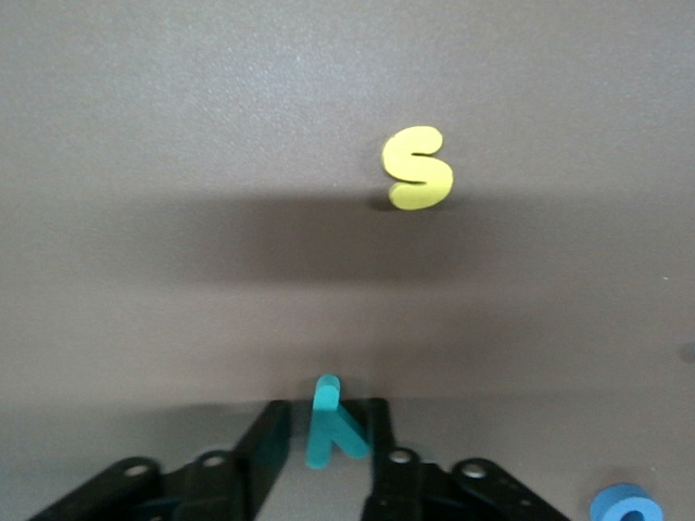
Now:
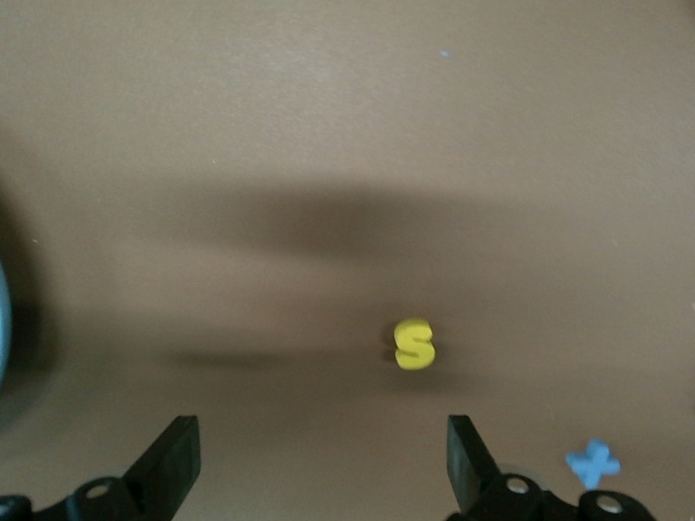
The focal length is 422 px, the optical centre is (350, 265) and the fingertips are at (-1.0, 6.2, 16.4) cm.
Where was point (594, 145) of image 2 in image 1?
out of view
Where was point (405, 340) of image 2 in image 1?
[400, 160]
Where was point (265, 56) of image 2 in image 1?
out of view
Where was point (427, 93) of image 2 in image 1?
out of view
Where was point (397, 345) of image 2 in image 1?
[389, 172]
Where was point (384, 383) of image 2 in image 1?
[377, 249]
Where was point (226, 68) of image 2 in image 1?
out of view
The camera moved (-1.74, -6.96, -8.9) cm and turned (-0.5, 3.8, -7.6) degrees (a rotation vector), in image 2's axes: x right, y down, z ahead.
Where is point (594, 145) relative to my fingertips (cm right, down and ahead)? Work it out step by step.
Match in image 1: out of view, so can't triangulate
Estimated depth ≈ 20.1 cm
Right of the camera = (x - centre x) · depth / focal length = (594 - 350) · 20.1 / 422 = 11.6 cm
Down from the camera = (y - centre y) · depth / focal length = (145 - 265) · 20.1 / 422 = -5.7 cm
Offset = (right, down, depth) - fingertips = (11.6, -5.7, 20.1) - (-1.0, 6.2, 16.4) = (12.6, -11.9, 3.7) cm
Between the fingers? no
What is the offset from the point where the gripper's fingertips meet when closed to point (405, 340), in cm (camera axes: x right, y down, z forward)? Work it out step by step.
Match in image 1: (400, 160)
Lens distortion: small
Without the rotation = (400, 160) rotated by (0.5, -3.8, 7.6) degrees = (386, 162)
Parallax in y = 162 - 340 = -178 px
Pixels from centre = 162 - 265 = -103 px
Depth = (focal length · move down - pixels from centre · move ahead) / parallax = (422 · (-6.96) - (-103) · (-8.9)) / (-178) = (-2937.12 - 916.7) / (-178) = -3853.82 / (-178) = 21.7 cm
Right of the camera = (x - centre x) · depth / focal length = (405 - 350) · 21.7 / 422 = 2.8 cm
Down from the camera = (y - centre y) · depth / focal length = (340 - 265) · 21.7 / 422 = 3.9 cm
Offset = (right, down, depth) - fingertips = (2.8, 3.9, 21.7) - (-1.0, 6.2, 16.4) = (3.8, -2.3, 5.3) cm
Between the fingers? no
